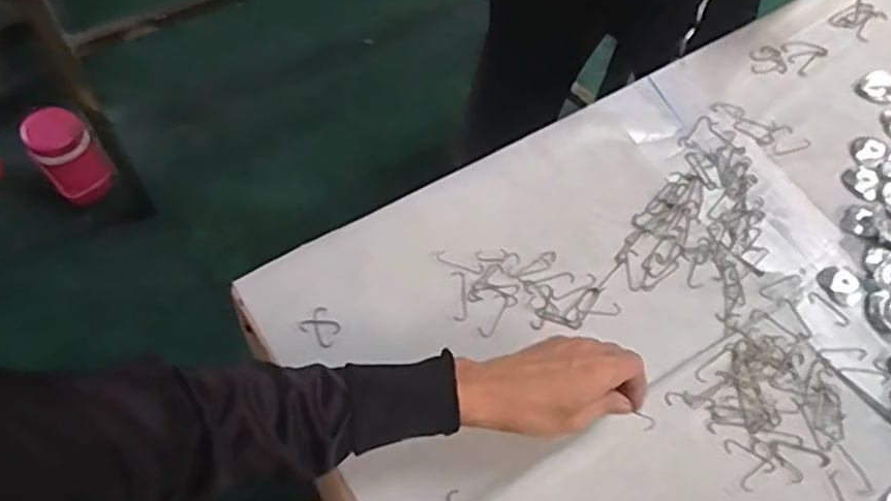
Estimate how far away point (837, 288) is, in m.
0.606
